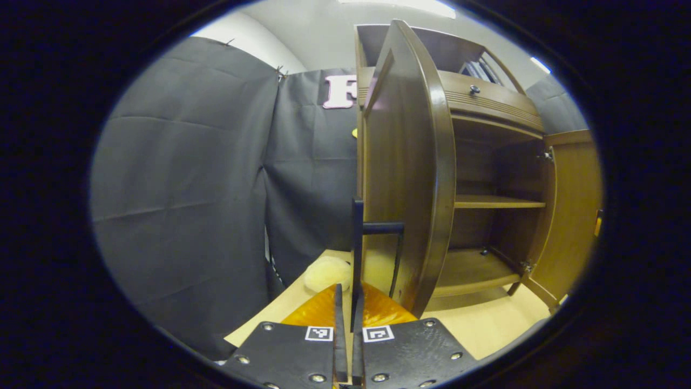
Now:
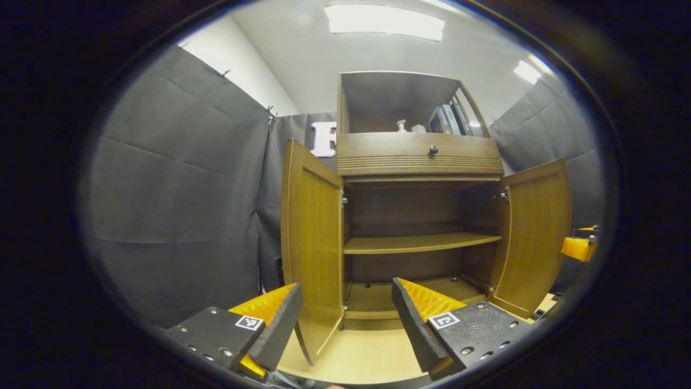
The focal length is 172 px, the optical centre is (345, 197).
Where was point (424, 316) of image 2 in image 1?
on the gripper
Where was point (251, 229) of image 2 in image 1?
[258, 187]
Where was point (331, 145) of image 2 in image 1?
[348, 97]
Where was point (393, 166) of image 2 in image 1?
hidden
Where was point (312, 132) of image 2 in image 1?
[327, 85]
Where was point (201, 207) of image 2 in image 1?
[200, 168]
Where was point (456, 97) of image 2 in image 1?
[483, 59]
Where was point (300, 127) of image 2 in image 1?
[314, 82]
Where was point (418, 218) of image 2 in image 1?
hidden
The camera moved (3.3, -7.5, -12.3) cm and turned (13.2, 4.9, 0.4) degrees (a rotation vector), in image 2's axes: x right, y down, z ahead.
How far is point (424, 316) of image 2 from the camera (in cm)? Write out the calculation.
In image 1: it moves with the camera, so can't triangulate
Depth ≈ 8.0 cm
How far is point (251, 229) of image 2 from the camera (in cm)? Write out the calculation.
In image 1: (258, 187)
Lens distortion: too large to triangulate
Depth ≈ 100.1 cm
